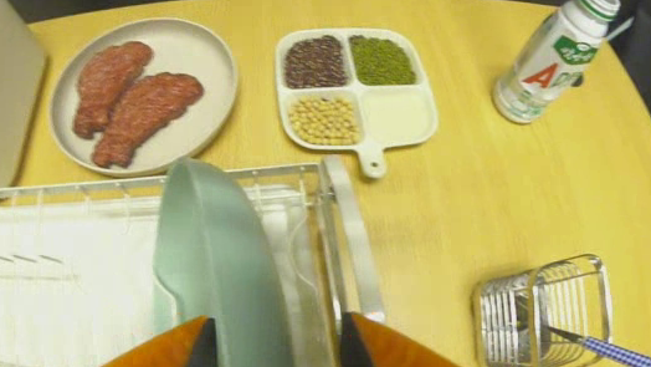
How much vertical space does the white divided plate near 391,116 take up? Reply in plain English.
I'd say 20 millimeters.
